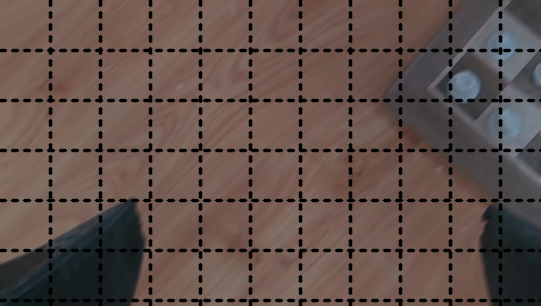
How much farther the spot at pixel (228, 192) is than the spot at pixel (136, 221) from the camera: 25.7 cm.
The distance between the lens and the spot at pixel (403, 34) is 37.5 cm.
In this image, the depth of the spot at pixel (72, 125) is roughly 43.7 cm.
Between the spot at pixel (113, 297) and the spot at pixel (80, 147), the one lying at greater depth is the spot at pixel (80, 147).
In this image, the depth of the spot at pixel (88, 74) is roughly 43.5 cm.
